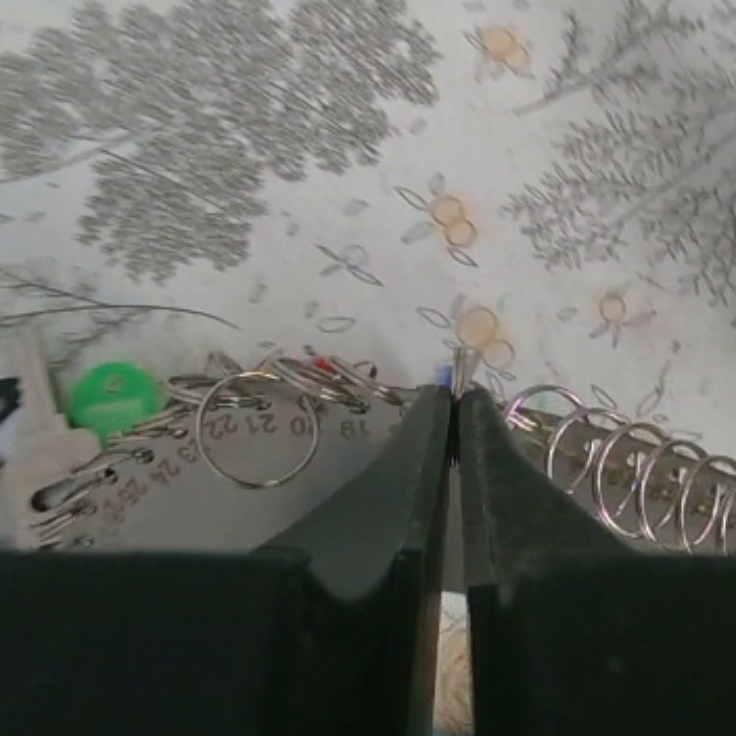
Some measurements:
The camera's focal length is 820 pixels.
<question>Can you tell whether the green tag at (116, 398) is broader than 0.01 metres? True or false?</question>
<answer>True</answer>
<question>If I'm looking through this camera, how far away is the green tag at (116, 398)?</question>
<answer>214 millimetres</answer>
